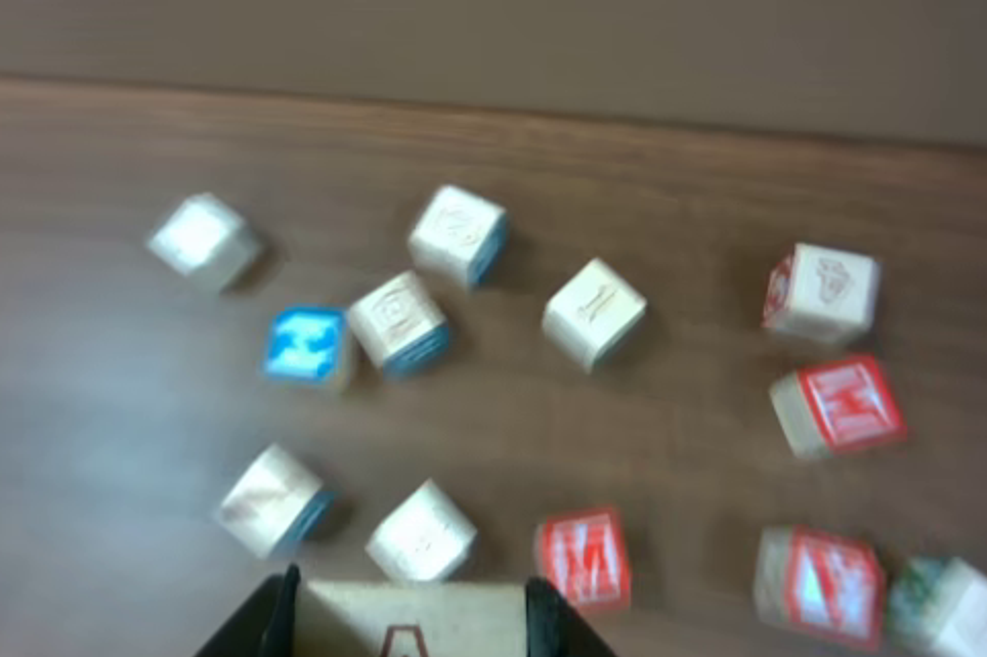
Query: If someone pokes the right side of the red-faced cube at pixel column 582, row 541 from the camera's perspective, does it slide farther or closer with respect to the pale cube at pixel column 203, row 242?
1. farther
2. closer
Result: 2
Query: If the pale cube at pixel column 203, row 242 were shoved sideways into the red-faced cube at pixel column 582, row 541, which side of the pale cube at pixel column 203, row 242 would take the hit, right or left, as the camera sees it?
1. right
2. left
Result: 1
